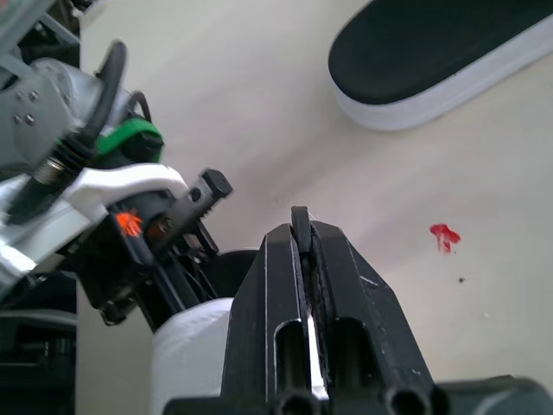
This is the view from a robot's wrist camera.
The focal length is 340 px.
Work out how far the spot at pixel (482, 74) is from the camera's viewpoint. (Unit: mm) 161
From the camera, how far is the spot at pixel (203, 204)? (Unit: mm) 142
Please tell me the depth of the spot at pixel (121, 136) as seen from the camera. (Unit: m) 0.165
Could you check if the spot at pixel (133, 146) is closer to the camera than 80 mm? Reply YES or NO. NO
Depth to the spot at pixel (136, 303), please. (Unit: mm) 161
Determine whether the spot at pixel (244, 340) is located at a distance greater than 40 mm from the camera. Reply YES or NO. YES
